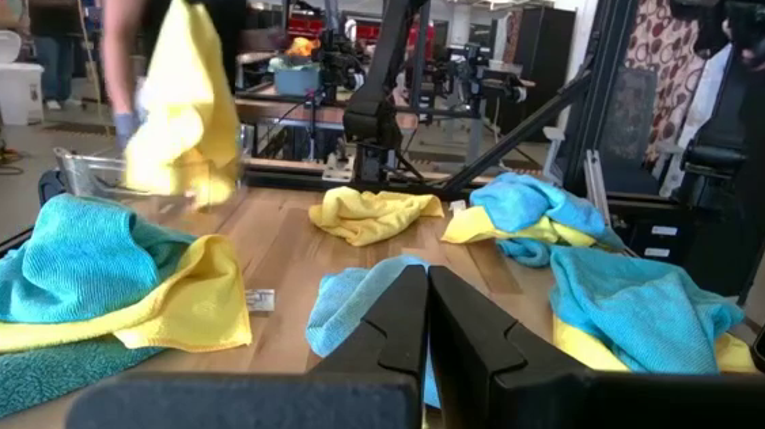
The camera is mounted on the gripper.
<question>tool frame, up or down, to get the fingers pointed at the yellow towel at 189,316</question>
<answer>Down.</answer>
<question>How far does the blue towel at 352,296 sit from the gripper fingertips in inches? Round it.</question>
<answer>Around 9 inches.</answer>
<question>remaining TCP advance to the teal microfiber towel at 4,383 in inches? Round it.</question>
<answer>Around 5 inches.</answer>
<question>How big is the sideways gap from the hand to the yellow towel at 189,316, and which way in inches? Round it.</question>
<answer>7 inches left.</answer>
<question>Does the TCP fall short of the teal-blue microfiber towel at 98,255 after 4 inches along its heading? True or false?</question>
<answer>True.</answer>
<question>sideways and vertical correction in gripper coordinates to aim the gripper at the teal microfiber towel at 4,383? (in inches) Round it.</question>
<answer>10 inches left, 6 inches down.</answer>
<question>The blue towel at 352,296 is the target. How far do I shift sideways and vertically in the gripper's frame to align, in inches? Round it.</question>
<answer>2 inches left, 5 inches down.</answer>
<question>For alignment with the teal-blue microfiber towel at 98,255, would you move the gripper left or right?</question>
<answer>Left.</answer>
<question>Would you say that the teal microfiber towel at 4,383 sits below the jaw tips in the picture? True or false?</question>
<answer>True.</answer>
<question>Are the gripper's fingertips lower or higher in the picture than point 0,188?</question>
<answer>Lower.</answer>
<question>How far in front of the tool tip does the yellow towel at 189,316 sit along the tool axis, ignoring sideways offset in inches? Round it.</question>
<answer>Around 8 inches.</answer>
